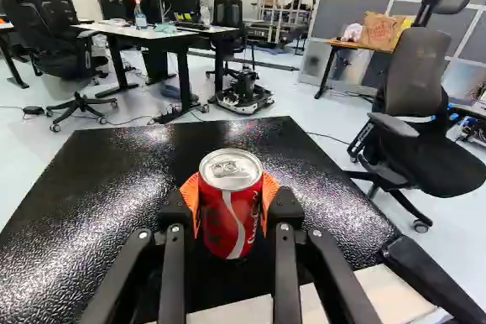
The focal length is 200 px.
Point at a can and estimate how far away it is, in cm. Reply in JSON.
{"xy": [231, 171], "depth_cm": 17.0}
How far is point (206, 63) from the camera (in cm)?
396.9
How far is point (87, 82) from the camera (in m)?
1.830
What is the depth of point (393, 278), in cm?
19.9
